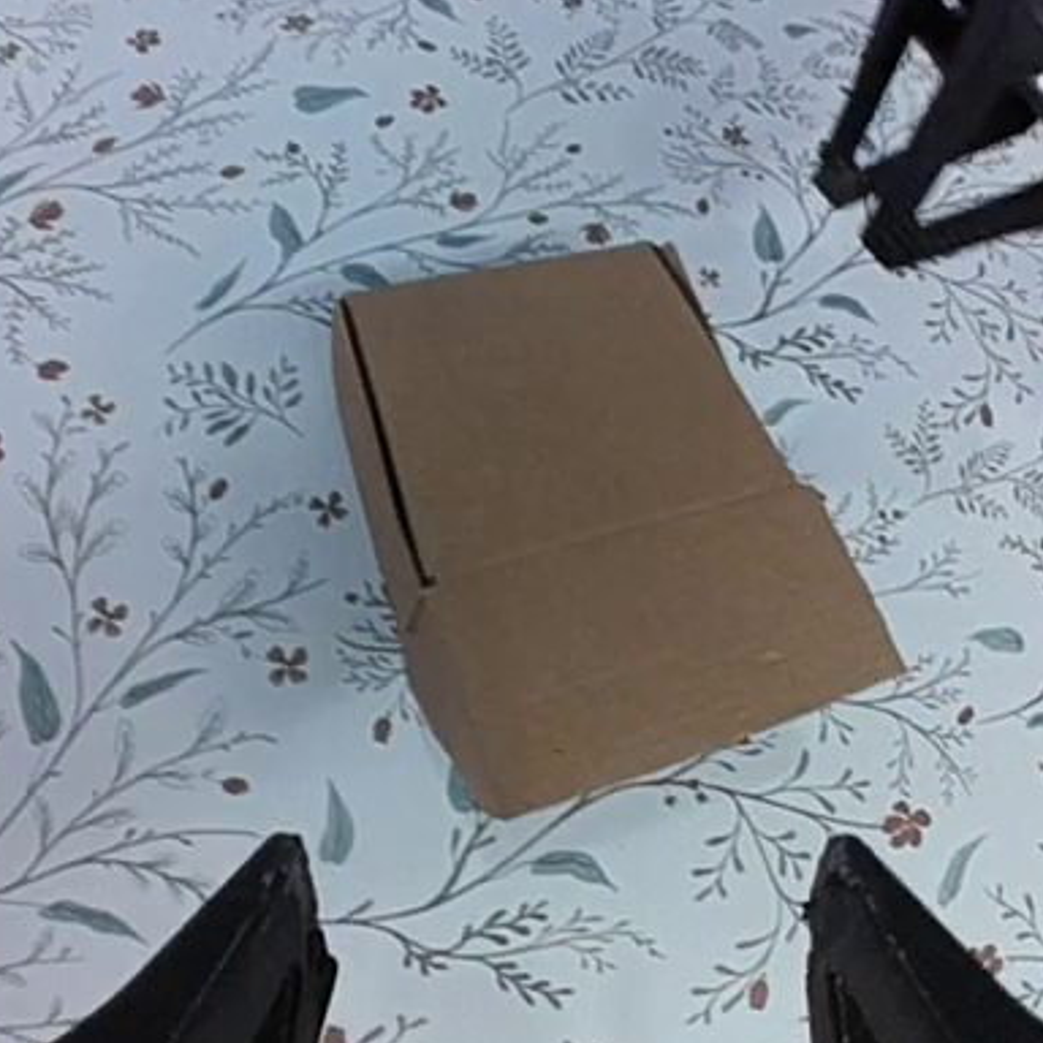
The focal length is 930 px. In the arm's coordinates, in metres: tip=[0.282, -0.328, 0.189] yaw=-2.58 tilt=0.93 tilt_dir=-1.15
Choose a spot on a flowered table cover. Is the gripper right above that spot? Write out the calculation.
Flowered table cover: pixel (47, 631)
Going straight down, the gripper lands at: (444, 869)
Offset right in the image ~ -0.135 m
Offset up in the image ~ 0.062 m
Image right, in the arm's axes = (cos(yaw), sin(yaw)) = (cos(-2.58), sin(-2.58)) = (-0.846, -0.533)
Image up, in the arm's axes = (-sin(yaw), cos(yaw)) = (0.533, -0.846)
Move = offset right * image right + offset up * image up = -0.135 * (-0.846, -0.533) + 0.062 * (0.533, -0.846) = (0.147, 0.020) m
Goal = tip + move = (0.282, -0.328) + (0.147, 0.020) = (0.429, -0.308) m
Length of the move = sqrt(0.147**2 + 0.020**2) = 0.148 m
Lined up (within 0.02 m)? 0.148 >= 0.02, so no
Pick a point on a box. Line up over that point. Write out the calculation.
Box: pixel (620, 588)
Going straight down, the gripper lands at: (444, 869)
Offset right in the image ~ 0.033 m
Offset up in the image ~ 0.068 m
Image right, in the arm's axes = (cos(yaw), sin(yaw)) = (cos(-2.58), sin(-2.58)) = (-0.846, -0.533)
Image up, in the arm's axes = (-sin(yaw), cos(yaw)) = (0.533, -0.846)
Move = offset right * image right + offset up * image up = 0.033 * (-0.846, -0.533) + 0.068 * (0.533, -0.846) = (0.008, -0.075) m
Goal = tip + move = (0.282, -0.328) + (0.008, -0.075) = (0.290, -0.403) m
Length of the move = sqrt(0.008**2 + (-0.075)**2) = 0.075 m
Lined up before moving (within 0.02 m)? 0.075 >= 0.02, so no
